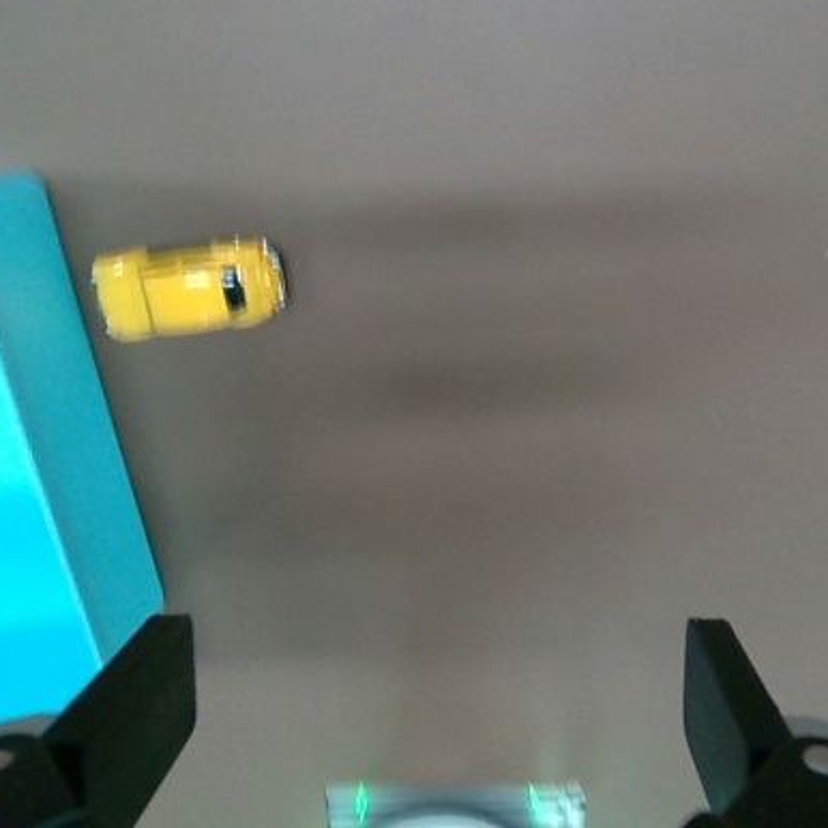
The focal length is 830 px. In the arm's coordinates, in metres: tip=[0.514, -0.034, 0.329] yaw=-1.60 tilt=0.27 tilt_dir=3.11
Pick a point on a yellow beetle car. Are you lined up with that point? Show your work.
Yellow beetle car: pixel (215, 286)
Where the gripper would land: (476, 224)
Offset right in the image ≈ -0.145 m
Offset up in the image ≈ -0.025 m
Image right, in the arm's axes = (cos(yaw), sin(yaw)) = (cos(-1.60), sin(-1.60)) = (-0.029, -1.000)
Image up, in the arm's axes = (-sin(yaw), cos(yaw)) = (1.000, -0.029)
Move = offset right × image right + offset up × image up = -0.145 × (-0.029, -1.000) + (-0.025) × (1.000, -0.029) = (-0.021, 0.146) m
New position = tip + move = (0.514, -0.034) + (-0.021, 0.146) = (0.493, 0.112) m
Distance to move = √((-0.021)² + 0.146²) = 0.148 m
Lined up (within 0.02 m)? 0.148 ≥ 0.02, so no
